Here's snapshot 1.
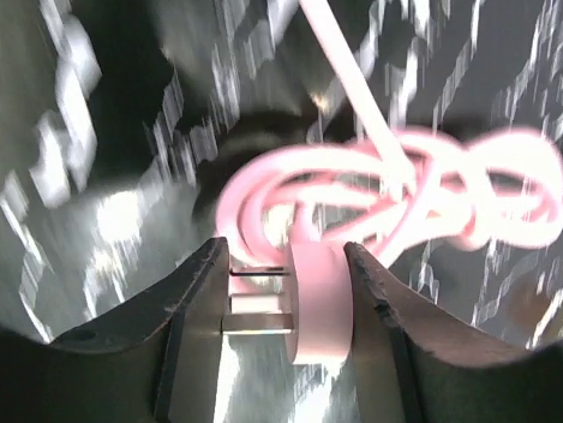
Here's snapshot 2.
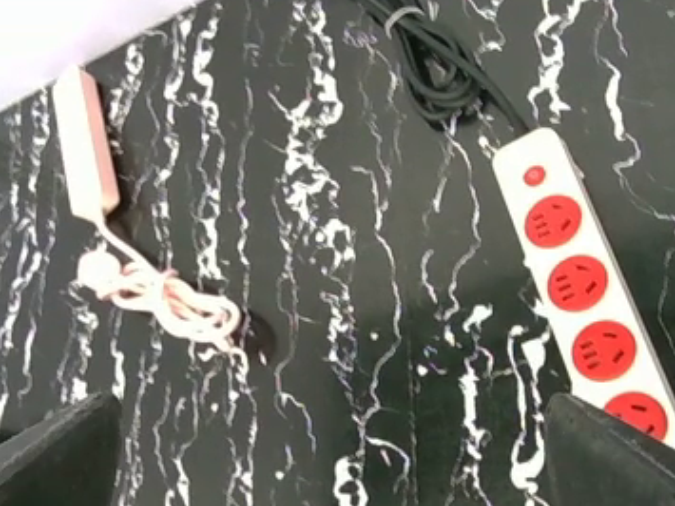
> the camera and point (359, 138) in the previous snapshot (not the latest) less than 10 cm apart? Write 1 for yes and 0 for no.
0
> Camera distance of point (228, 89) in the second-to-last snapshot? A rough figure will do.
17 cm or so.
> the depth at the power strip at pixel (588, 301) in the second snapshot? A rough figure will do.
It's 43 cm away.
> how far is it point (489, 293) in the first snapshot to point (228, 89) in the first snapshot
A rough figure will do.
22 cm
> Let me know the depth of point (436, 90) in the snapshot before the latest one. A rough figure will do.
I'd say 20 cm.
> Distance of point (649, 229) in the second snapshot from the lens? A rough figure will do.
It's about 46 cm away.
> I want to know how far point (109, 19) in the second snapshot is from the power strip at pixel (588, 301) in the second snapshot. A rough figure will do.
Roughly 64 cm.
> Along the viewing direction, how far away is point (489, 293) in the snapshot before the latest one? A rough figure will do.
About 30 cm.
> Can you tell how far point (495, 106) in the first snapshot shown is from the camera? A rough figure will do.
Somewhere near 22 cm.
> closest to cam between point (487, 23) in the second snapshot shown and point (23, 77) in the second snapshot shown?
That would be point (487, 23) in the second snapshot shown.
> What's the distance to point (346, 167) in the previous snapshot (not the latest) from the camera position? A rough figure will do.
Approximately 18 cm.
